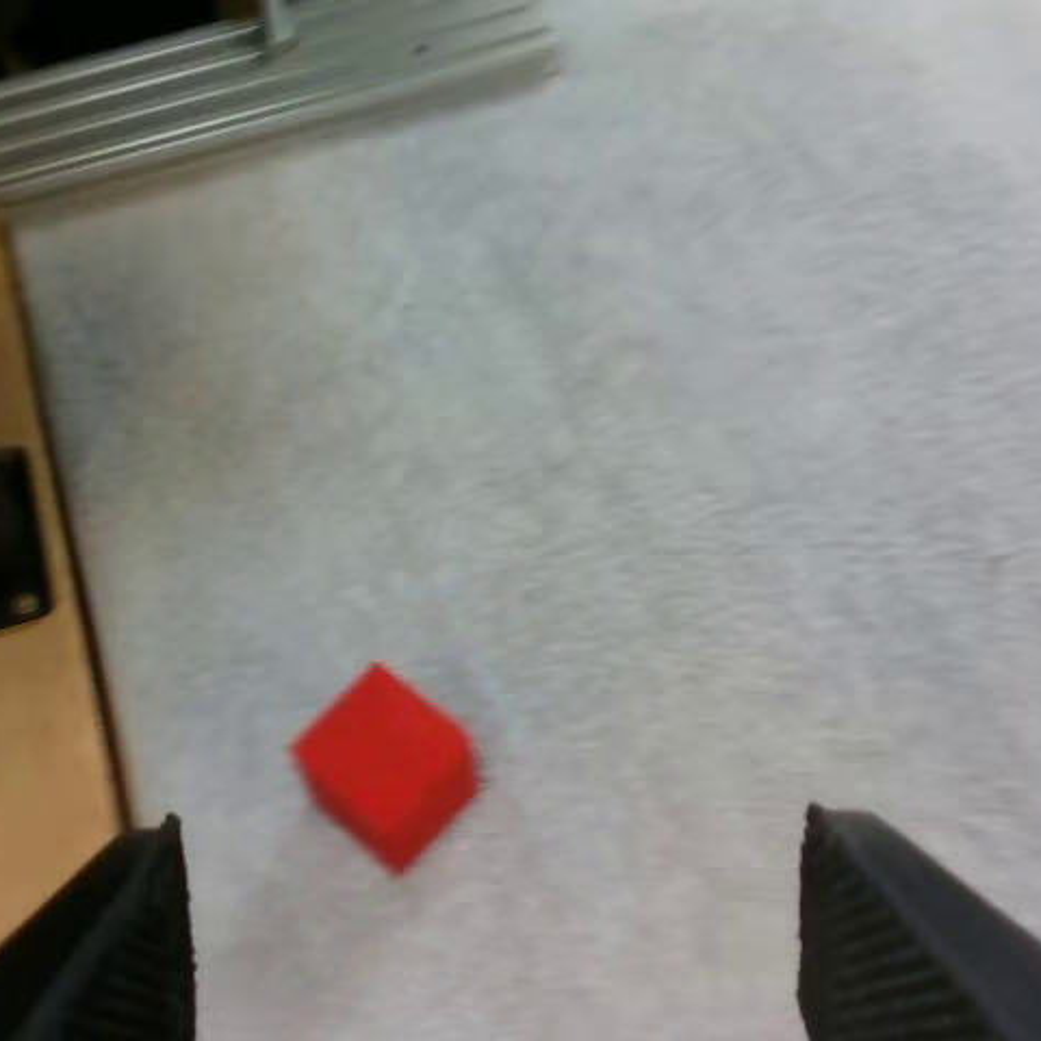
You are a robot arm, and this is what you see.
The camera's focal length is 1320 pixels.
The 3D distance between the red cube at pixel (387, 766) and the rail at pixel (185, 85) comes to 36 cm.
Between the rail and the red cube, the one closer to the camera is the red cube.
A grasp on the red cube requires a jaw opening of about 5 cm.
